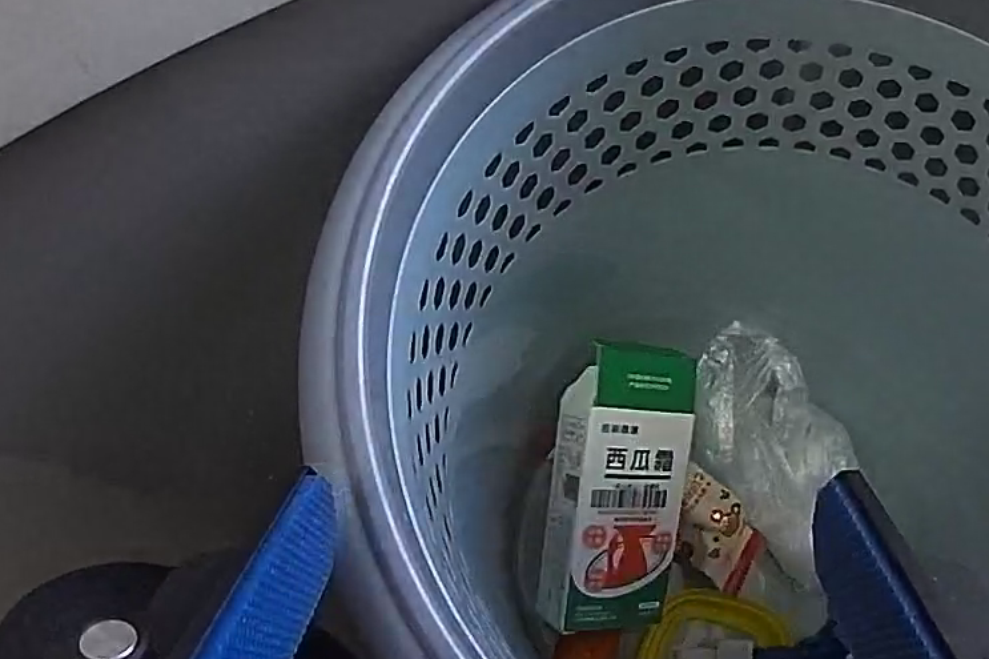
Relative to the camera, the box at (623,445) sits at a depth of 35 cm.
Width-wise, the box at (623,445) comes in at 6 cm.
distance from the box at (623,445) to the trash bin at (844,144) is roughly 16 cm
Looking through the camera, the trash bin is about 29 cm away.
